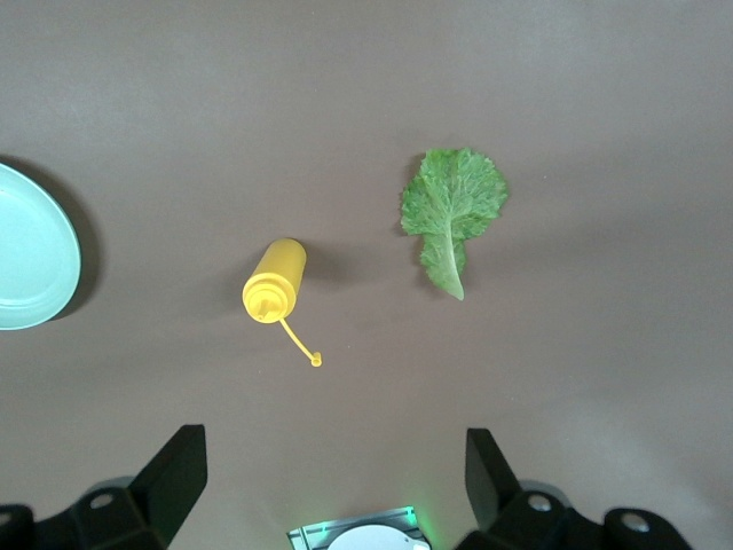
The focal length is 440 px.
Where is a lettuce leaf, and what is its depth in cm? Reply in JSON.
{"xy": [456, 194], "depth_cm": 49.8}
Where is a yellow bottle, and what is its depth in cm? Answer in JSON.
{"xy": [270, 289], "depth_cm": 38.6}
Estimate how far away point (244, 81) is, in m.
0.462
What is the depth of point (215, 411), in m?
0.596
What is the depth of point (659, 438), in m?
0.657
